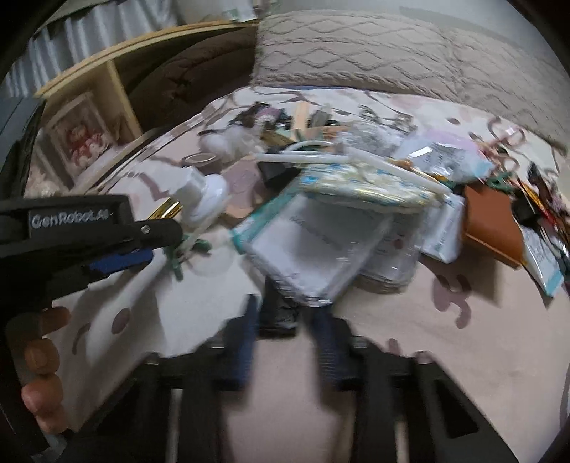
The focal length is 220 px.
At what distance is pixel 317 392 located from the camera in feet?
0.275

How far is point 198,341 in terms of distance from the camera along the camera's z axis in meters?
0.108

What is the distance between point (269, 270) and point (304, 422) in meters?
0.085

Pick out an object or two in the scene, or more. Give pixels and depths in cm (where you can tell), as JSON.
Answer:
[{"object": "brown wallet", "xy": [492, 221]}, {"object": "green clip", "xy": [175, 261], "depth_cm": 14.4}, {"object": "clear plastic packet", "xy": [314, 256]}]

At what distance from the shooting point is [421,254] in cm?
12.0

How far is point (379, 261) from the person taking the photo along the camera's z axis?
0.119 m

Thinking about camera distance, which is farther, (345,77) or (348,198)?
(345,77)

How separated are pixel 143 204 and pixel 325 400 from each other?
0.780 ft

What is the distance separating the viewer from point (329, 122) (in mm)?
253

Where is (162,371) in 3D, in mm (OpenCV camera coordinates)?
(-46, 47, 62)

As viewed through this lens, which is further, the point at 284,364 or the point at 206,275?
the point at 206,275

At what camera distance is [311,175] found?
105mm

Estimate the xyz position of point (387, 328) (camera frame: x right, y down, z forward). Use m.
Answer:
(0.051, 0.042, 0.098)

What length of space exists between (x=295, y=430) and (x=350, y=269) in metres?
0.084

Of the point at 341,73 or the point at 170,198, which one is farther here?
the point at 341,73

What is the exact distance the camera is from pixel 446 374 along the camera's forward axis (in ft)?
0.175

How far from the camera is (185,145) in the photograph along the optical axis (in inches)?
11.42

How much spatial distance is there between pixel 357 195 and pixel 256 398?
0.348 ft
